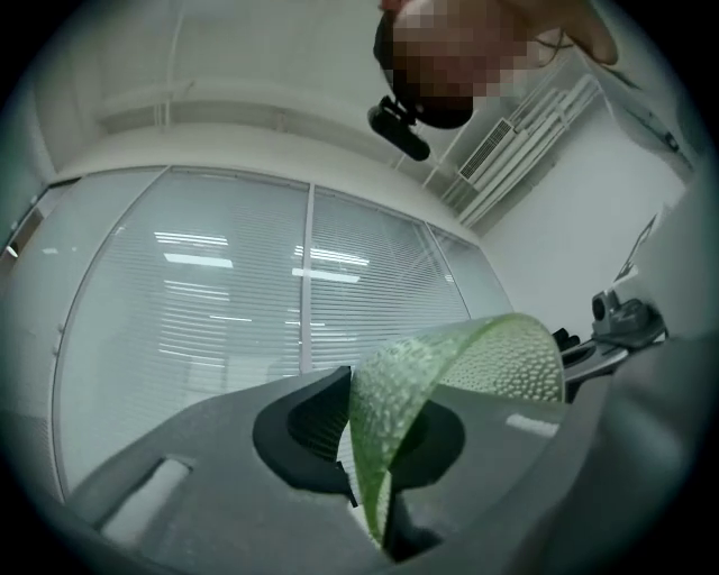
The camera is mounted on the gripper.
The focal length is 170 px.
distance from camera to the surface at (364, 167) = 169.4 cm.
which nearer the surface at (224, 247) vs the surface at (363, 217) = The surface at (224, 247).
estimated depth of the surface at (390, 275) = 94.6 cm.
